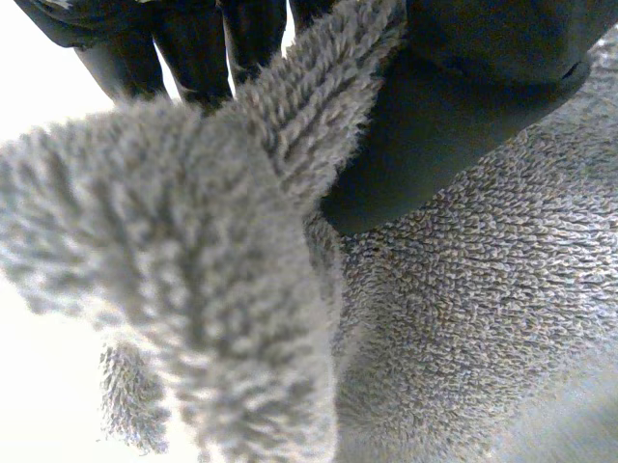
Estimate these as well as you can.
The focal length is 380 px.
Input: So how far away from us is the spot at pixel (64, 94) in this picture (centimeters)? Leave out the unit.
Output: 57
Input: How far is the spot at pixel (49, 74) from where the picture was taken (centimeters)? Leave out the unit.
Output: 56
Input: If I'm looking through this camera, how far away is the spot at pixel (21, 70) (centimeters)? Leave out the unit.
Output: 55
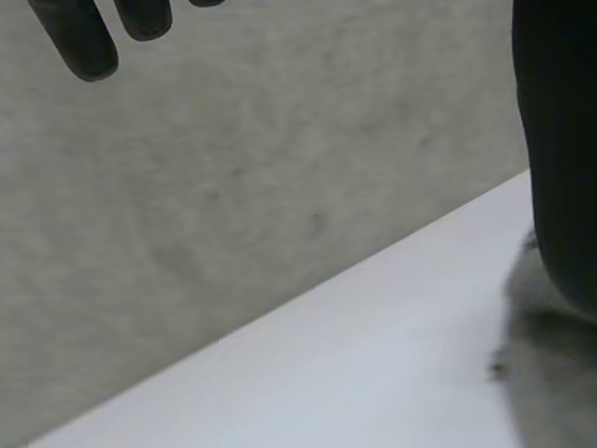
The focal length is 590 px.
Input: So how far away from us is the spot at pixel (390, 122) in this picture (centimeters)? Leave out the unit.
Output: 78
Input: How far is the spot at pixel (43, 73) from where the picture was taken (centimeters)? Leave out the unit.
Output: 59
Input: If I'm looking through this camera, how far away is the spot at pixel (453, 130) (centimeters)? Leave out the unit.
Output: 83
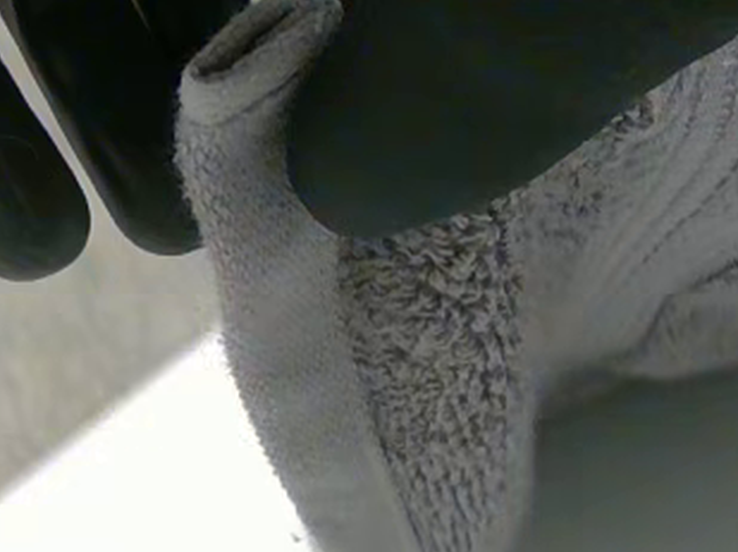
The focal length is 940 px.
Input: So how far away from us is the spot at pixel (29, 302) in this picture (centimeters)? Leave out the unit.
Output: 67
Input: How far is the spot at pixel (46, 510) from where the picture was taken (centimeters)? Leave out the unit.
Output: 61
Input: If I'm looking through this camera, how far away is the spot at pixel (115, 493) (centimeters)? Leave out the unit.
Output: 57
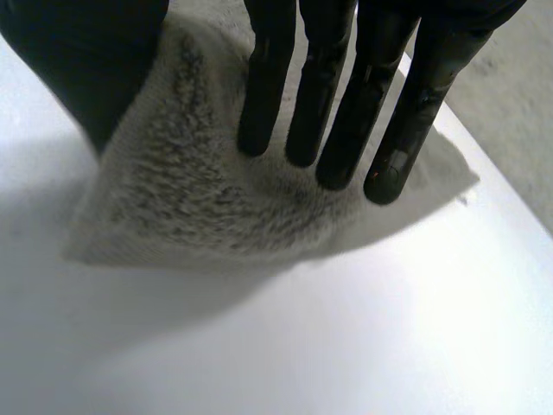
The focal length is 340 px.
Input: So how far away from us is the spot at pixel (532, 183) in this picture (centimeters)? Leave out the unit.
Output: 50
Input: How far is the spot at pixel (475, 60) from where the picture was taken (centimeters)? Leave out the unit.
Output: 51
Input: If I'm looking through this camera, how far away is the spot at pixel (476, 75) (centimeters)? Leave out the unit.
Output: 52
